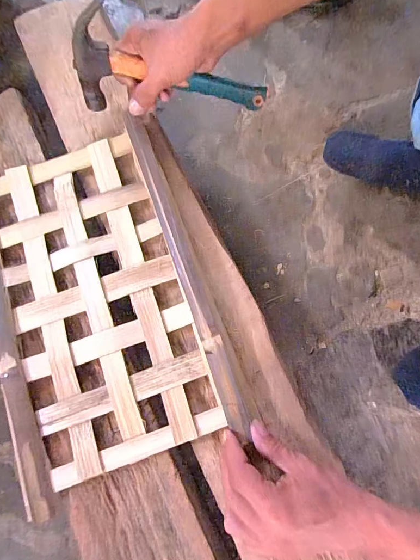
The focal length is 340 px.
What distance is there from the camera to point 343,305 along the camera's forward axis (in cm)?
40.7

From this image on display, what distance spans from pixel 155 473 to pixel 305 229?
325 millimetres

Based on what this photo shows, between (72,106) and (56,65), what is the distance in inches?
2.44

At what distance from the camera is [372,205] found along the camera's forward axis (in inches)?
16.80

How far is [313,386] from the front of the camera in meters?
0.37

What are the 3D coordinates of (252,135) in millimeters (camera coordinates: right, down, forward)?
(62, -203, 483)

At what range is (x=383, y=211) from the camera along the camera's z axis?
428 mm

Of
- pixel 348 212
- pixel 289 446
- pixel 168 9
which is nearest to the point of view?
pixel 289 446

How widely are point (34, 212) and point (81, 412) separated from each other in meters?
0.23

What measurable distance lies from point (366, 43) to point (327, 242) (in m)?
0.35

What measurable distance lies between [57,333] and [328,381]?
0.30 meters

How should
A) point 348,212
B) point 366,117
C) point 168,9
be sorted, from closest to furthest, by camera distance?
point 348,212 < point 366,117 < point 168,9

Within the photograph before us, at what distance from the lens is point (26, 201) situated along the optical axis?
15.88 inches

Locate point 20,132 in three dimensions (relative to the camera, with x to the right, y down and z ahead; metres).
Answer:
(-0.226, -0.177, 0.434)

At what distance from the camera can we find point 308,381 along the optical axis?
1.230 ft

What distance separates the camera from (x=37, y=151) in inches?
16.72

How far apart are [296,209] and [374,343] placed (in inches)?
7.58

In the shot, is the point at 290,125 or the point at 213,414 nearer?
the point at 213,414

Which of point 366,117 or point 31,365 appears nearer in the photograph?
point 31,365

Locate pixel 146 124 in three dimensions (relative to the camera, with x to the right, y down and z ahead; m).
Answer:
(-0.076, -0.189, 0.430)

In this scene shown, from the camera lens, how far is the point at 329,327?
0.40 meters

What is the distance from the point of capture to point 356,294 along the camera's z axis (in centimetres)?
40.9

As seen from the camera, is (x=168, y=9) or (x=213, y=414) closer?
(x=213, y=414)
